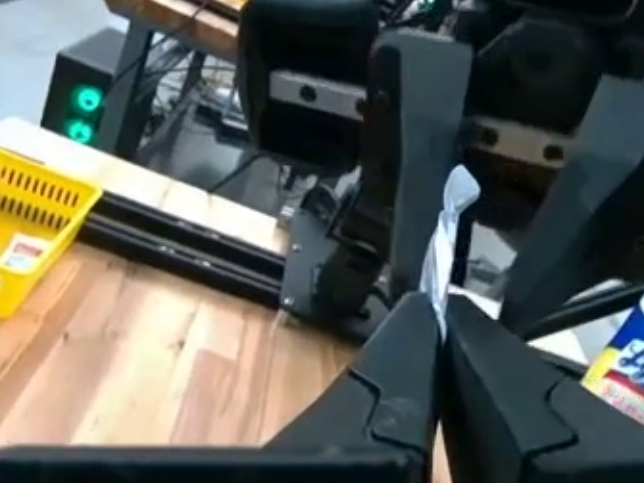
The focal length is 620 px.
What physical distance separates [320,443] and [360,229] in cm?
53.1

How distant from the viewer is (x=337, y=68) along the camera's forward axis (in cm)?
20.1

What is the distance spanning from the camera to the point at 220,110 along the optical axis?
2.789 m

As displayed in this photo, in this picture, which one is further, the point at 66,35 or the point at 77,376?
the point at 66,35

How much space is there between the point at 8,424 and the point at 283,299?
26.3 cm

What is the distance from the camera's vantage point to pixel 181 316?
22.47 inches

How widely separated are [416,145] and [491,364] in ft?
0.289

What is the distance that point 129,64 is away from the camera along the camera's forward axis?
1567mm

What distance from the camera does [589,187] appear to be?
0.467ft

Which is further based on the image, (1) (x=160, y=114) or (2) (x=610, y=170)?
(1) (x=160, y=114)

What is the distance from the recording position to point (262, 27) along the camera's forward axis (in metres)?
0.195

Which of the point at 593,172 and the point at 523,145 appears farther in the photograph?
the point at 523,145

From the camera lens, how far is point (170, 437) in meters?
0.456

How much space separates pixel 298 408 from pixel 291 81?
14.83 inches

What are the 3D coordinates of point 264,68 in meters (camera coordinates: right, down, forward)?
(-0.018, -0.056, 0.203)

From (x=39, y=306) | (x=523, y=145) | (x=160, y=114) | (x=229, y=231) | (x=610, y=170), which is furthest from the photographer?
(x=160, y=114)

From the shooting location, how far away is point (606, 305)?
24.14 inches

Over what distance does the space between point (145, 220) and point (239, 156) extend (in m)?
2.159

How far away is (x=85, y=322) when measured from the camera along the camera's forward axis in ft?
1.711

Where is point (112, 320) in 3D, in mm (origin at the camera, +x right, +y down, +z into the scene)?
(-171, 65, 535)

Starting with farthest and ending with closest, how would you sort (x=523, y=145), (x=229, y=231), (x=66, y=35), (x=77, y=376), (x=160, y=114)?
1. (x=66, y=35)
2. (x=160, y=114)
3. (x=229, y=231)
4. (x=77, y=376)
5. (x=523, y=145)

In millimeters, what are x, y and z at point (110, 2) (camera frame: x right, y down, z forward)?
(-496, -565, 1506)

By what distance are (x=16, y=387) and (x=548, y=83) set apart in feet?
1.336
